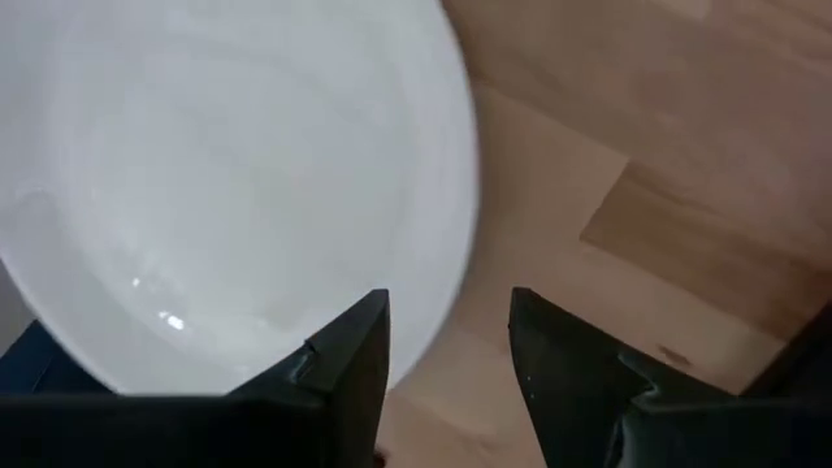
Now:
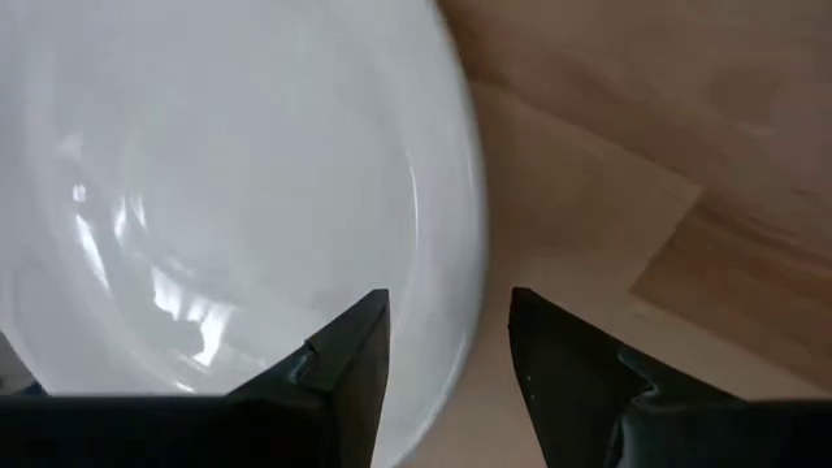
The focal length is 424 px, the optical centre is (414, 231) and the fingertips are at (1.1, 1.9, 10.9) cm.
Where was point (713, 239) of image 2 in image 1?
[636, 197]
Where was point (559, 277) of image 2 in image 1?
[524, 226]
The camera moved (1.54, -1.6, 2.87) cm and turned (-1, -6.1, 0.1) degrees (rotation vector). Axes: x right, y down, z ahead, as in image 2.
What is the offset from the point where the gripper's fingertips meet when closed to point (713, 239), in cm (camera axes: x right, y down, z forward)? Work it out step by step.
Same point in image 1: (636, 197)
Lens distortion: small
Without the rotation = (636, 197) rotated by (1, 6.1, -0.1) degrees = (698, 187)
Shift in y = 187 - 239 = -52 px
Pixels from centre = 187 - 231 = -44 px
Depth = (focal length · move down - pixels from centre · move ahead) / shift = (424 · (-1.6) - (-44) · 2.87) / (-52) = (-678.4 - (-126.28)) / (-52) = -552.12 / (-52) = 10.6 cm
Right of the camera = (x - centre x) · depth / focal length = (713 - 414) · 10.6 / 424 = 7.5 cm
Down from the camera = (y - centre y) · depth / focal length = (239 - 231) · 10.6 / 424 = 0.2 cm
From the fingertips = (right, down, depth) - fingertips = (7.5, 0.2, 10.6) - (1.1, 1.9, 10.9) = (6.4, -1.7, -0.3) cm
Between the fingers? no
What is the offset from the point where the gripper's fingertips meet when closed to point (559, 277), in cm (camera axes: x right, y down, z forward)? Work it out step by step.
Same point in image 1: (524, 226)
Lens distortion: small
Without the rotation = (524, 226) rotated by (1, 6.1, -0.1) degrees = (574, 218)
Shift in y = 218 - 277 = -59 px
Pixels from centre = 218 - 231 = -13 px
Depth = (focal length · move down - pixels from centre · move ahead) / shift = (424 · (-1.6) - (-13) · 2.87) / (-59) = (-678.4 - (-37.31)) / (-59) = -641.09 / (-59) = 10.9 cm
Right of the camera = (x - centre x) · depth / focal length = (559 - 414) · 10.9 / 424 = 3.7 cm
Down from the camera = (y - centre y) · depth / focal length = (277 - 231) · 10.9 / 424 = 1.2 cm
From the fingertips = (right, down, depth) - fingertips = (3.7, 1.2, 10.9) - (1.1, 1.9, 10.9) = (2.6, -0.7, 0.0) cm
Between the fingers? maybe
